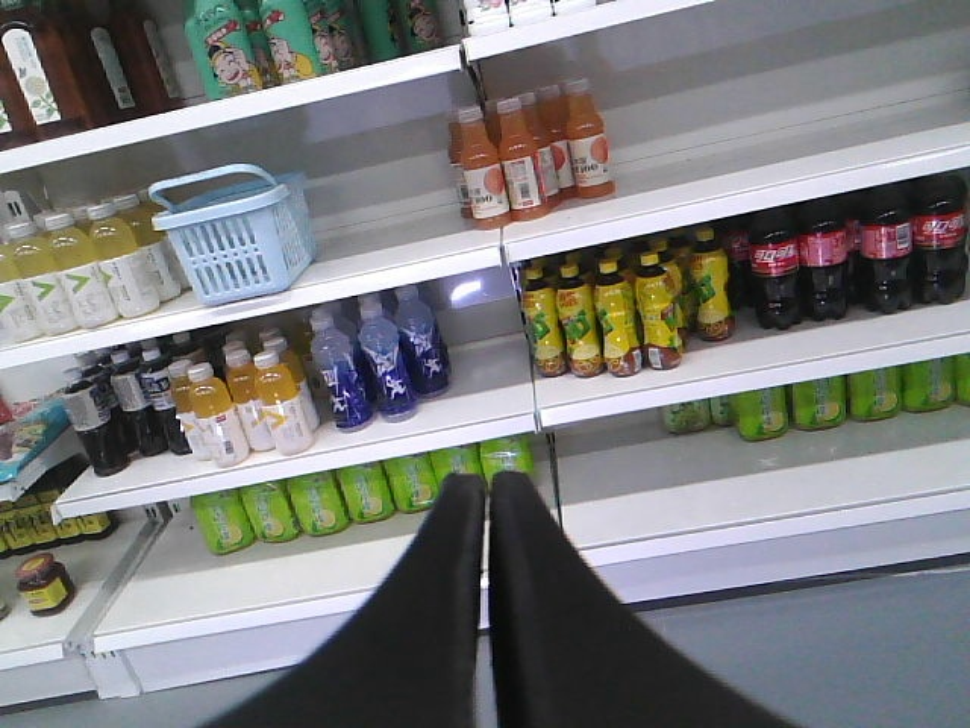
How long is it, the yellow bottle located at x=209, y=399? 187mm
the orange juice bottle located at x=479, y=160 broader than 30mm yes
